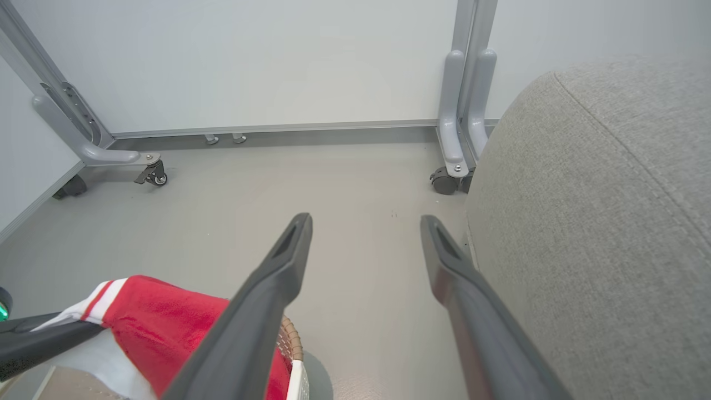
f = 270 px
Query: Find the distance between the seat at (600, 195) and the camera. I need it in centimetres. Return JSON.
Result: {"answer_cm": 17.0}
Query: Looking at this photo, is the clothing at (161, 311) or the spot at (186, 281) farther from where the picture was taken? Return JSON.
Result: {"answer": "spot at (186, 281)"}
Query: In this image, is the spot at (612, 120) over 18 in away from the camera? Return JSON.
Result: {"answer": false}
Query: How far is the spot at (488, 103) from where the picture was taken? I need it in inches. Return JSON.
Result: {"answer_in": 25.2}
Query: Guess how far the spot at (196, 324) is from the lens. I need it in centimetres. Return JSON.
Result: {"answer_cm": 22.7}
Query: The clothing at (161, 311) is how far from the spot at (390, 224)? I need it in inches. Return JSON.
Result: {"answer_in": 16.3}
